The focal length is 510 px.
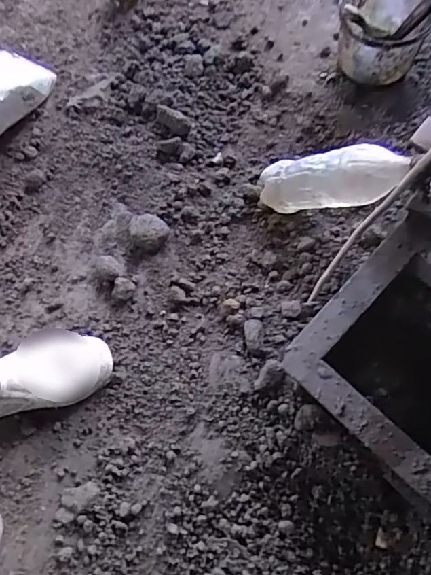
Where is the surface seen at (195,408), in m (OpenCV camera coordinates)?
(-0.029, 0.173, 0.718)

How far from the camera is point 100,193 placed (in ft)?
2.89

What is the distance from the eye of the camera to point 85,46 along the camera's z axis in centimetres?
102.7

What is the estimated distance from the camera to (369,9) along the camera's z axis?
906 millimetres

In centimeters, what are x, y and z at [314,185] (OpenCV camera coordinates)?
(14.3, -14.7, 75.2)

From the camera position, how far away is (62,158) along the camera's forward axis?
0.92 m

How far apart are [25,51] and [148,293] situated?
579 mm

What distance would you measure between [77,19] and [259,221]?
1.941 feet

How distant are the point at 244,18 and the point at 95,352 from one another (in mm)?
722

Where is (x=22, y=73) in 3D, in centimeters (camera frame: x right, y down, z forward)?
(-36.2, -40.0, 97.0)

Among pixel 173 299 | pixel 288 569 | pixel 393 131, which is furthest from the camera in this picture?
pixel 393 131

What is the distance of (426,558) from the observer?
2.167ft

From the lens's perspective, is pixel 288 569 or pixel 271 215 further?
pixel 271 215

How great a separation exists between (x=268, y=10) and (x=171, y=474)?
887mm

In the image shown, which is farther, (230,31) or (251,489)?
(230,31)

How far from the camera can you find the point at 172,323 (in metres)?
0.79

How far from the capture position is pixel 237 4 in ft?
3.38

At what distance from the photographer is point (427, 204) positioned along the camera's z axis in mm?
685

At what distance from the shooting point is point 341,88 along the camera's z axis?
917 millimetres

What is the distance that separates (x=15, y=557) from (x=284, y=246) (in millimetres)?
598

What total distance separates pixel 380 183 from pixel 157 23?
0.62 m

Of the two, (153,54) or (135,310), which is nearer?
(135,310)

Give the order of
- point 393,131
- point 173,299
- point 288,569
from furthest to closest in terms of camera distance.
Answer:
point 393,131 → point 173,299 → point 288,569
